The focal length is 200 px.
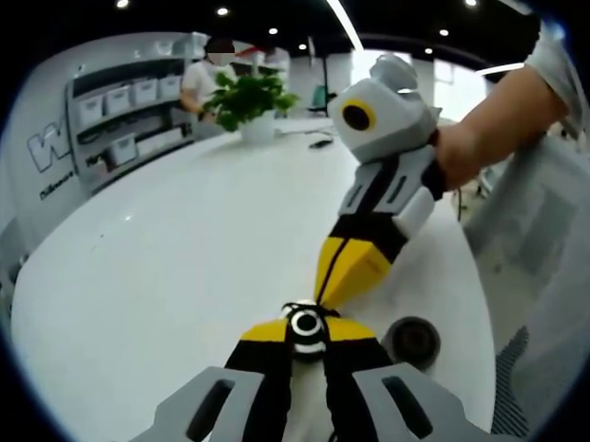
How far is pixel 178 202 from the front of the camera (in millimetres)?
347

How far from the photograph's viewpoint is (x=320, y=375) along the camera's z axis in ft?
0.334

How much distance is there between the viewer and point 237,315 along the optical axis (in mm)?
146

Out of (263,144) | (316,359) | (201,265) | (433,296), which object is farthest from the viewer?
(263,144)

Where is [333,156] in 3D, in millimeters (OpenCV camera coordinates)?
(100, -174, 511)

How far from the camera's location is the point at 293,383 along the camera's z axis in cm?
9.8

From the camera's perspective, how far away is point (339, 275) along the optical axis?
12.4 centimetres

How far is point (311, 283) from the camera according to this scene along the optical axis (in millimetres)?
171

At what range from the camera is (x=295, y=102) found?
664 millimetres

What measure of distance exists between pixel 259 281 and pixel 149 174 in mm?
719

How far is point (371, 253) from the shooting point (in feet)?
0.390

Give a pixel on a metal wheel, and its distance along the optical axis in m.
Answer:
(306, 322), 0.123 m

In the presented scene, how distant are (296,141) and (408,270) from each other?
0.642 meters

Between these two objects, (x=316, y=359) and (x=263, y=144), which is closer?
(x=316, y=359)

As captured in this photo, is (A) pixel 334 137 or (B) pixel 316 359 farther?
(A) pixel 334 137

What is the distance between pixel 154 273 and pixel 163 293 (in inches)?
1.60

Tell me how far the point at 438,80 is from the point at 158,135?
5.703 m

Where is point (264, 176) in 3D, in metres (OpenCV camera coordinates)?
(-0.063, -0.091, 0.406)
